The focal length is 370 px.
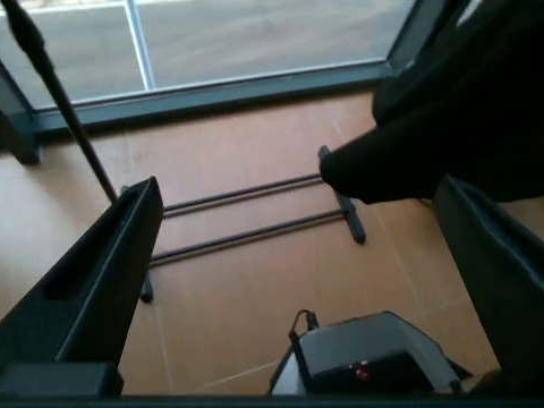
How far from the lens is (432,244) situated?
1362 mm

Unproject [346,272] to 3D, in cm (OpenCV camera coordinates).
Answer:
(25.7, 23.7, 127.9)

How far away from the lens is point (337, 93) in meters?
1.67

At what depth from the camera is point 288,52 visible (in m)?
1.50

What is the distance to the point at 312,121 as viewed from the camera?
5.144ft

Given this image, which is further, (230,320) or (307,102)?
(307,102)

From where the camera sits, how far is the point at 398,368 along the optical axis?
89.9cm

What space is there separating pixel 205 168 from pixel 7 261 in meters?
0.71

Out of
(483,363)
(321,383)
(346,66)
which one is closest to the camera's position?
(321,383)

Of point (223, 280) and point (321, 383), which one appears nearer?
point (321, 383)

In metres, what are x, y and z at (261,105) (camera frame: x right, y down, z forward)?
(-0.046, -0.417, 1.571)

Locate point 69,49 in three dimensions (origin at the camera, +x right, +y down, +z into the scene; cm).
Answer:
(-65.2, -50.0, 118.4)

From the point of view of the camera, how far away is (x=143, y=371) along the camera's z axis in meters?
1.07

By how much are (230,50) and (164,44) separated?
248 millimetres

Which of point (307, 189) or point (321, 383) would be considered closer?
point (321, 383)

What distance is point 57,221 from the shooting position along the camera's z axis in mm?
1247

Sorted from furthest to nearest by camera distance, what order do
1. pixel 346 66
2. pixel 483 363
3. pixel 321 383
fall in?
pixel 346 66 → pixel 483 363 → pixel 321 383

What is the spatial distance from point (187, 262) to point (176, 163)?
391 millimetres

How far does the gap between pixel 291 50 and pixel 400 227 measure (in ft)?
2.71

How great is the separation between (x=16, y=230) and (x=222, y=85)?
0.92 meters

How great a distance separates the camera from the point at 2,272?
1.16 metres

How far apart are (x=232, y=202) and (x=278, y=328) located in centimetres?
46.5

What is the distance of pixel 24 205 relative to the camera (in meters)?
1.26
